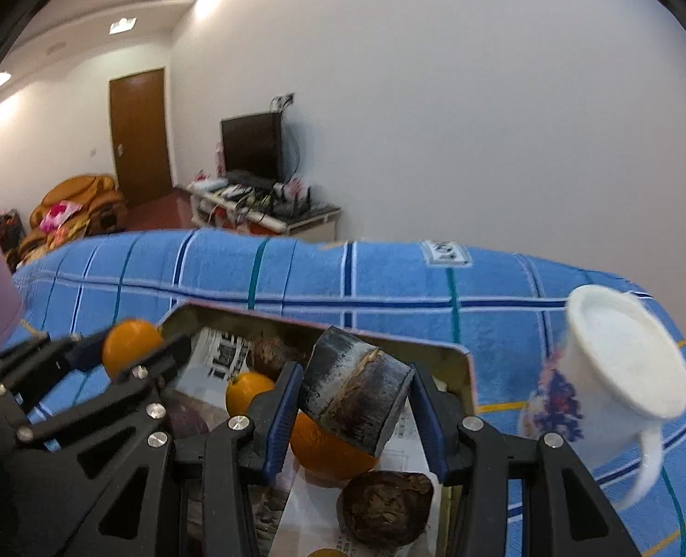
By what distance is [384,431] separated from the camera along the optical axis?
0.282 ft

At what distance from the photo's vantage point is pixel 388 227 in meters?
1.333

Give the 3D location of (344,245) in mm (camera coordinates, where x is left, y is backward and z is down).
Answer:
(-1, -237, -27)

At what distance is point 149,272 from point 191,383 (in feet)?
0.403

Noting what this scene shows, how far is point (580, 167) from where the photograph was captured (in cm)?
63.5

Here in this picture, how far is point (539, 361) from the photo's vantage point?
0.566 feet

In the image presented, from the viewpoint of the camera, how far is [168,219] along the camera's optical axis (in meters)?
2.730

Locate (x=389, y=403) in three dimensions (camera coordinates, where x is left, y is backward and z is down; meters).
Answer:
(-0.015, -0.085, 0.041)

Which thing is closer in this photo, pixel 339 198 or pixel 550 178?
pixel 550 178

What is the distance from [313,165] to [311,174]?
59mm

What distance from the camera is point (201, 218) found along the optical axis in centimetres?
216.8

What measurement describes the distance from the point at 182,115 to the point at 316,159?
8.626 ft

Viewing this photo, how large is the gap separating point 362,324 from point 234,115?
2.364m

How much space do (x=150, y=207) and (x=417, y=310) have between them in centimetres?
419.9

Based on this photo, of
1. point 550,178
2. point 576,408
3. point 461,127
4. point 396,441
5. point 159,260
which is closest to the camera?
point 576,408

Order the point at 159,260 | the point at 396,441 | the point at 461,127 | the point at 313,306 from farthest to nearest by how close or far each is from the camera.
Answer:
the point at 461,127, the point at 159,260, the point at 313,306, the point at 396,441

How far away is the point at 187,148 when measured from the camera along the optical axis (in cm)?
284.1

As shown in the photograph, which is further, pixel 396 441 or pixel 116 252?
pixel 116 252

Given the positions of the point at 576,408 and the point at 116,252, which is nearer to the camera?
the point at 576,408

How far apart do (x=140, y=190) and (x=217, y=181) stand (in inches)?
95.98

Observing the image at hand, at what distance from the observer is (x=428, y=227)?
1.180 meters

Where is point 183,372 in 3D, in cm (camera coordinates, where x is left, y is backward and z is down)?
(12.0, -18.0, 6.8)

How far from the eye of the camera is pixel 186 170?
310.4 centimetres
